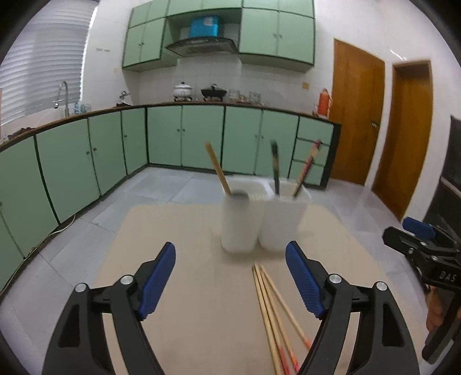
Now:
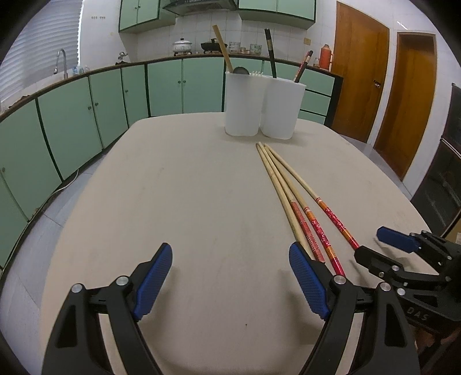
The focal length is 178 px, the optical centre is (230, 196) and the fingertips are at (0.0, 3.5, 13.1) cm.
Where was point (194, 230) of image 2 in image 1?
out of view
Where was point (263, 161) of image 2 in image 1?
[258, 294]
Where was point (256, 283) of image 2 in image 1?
out of view
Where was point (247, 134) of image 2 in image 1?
[243, 250]
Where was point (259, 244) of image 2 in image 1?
out of view
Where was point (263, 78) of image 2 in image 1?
[263, 202]
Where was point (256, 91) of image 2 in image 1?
[255, 214]
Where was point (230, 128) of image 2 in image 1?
[226, 244]
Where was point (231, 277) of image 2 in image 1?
out of view
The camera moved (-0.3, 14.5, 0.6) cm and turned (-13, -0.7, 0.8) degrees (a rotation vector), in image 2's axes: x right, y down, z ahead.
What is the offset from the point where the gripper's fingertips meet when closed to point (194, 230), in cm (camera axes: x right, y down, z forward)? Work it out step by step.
In image 1: out of view, so can't triangulate
Depth ≈ 16.0 cm
Right of the camera = (x − centre x) × depth ÷ focal length = (194 − 230) × 16.0 ÷ 178 = -3.2 cm
Down from the camera = (y − centre y) × depth ÷ focal length = (230 − 196) × 16.0 ÷ 178 = 3.1 cm
Offset = (right, down, depth) − fingertips = (-3.2, 3.1, 16.0) − (0.0, 3.5, 13.1) = (-3.2, -0.4, 2.9) cm
Between the fingers? no
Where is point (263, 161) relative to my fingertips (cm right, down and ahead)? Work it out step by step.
In image 1: (258, 294)
Lens distortion: too large to triangulate
Depth ≈ 25.9 cm
Right of the camera ≈ 5.0 cm
Down from the camera ≈ -5.2 cm
Offset = (right, down, depth) − fingertips = (5.0, -5.2, 25.9) − (0.0, 3.5, 13.1) = (5.0, -8.7, 12.8) cm
Between the fingers? no
